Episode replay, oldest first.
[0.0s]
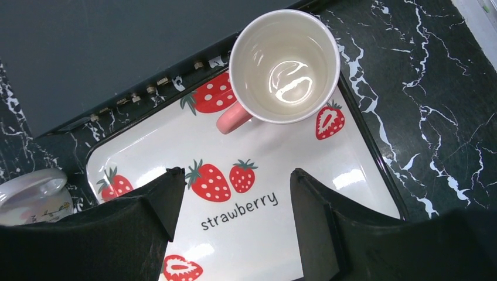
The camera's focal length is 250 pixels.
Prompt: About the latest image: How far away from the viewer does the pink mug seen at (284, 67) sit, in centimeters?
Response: 28.1 cm.

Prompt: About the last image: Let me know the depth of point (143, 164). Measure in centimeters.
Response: 34.1 cm.

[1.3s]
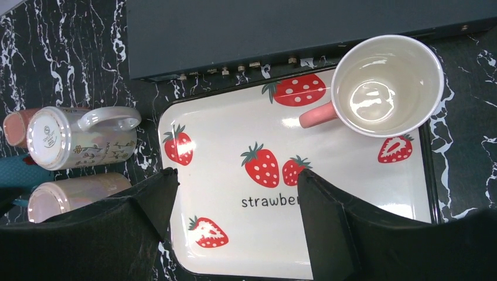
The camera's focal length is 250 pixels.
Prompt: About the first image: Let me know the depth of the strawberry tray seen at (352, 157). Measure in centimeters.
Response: 28.2 cm.

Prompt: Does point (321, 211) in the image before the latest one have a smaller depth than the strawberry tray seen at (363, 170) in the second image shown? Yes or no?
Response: Yes.

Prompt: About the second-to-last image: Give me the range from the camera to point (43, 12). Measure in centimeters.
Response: 29.8 cm.

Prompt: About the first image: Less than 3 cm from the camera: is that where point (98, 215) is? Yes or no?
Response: No.

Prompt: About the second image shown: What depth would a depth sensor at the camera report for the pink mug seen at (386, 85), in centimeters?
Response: 28.6 cm.

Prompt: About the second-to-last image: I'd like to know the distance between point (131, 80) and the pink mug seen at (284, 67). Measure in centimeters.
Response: 17.3 cm.

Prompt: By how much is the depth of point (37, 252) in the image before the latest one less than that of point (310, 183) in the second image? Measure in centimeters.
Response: 6.7 cm.

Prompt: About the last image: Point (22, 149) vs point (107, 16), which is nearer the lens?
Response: Point (107, 16).

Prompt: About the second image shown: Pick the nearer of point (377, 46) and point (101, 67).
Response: Point (377, 46).

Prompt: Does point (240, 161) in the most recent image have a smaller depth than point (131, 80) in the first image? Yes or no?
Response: No.

